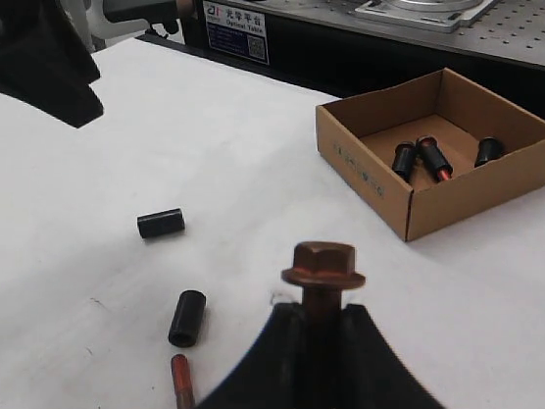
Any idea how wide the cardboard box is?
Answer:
I'd put it at 168 mm.
